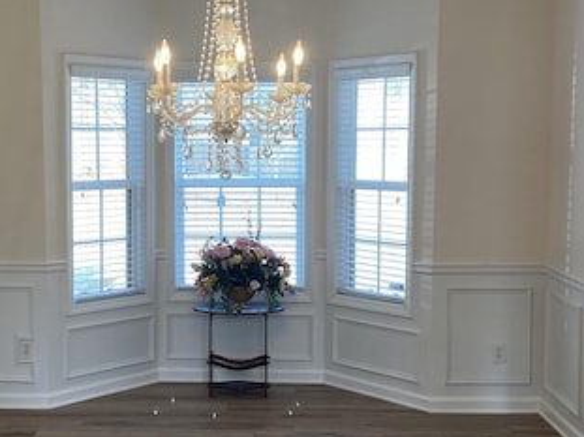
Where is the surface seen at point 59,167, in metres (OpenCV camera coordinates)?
(-1.45, -0.32, 5.33)

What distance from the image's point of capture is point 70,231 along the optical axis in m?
5.42

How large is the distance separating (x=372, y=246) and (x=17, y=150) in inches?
92.7

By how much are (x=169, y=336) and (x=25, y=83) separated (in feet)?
6.55

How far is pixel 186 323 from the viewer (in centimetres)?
601

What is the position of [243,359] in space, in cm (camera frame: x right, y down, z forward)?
(-34, 98, 601)

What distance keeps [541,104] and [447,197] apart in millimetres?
788

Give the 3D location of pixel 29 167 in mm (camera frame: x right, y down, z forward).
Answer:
(-1609, -310, 5225)

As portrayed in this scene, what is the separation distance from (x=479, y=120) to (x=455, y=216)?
596 millimetres

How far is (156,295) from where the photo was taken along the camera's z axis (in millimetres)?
5966

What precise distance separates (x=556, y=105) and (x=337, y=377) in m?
2.28

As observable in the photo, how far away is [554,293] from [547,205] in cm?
54

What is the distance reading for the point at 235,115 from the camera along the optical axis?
125 inches

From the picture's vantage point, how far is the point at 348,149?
5862 millimetres

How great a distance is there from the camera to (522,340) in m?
5.46

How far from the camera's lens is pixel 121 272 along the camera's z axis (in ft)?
19.0

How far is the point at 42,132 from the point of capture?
522 centimetres

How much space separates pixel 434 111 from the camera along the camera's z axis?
17.6ft
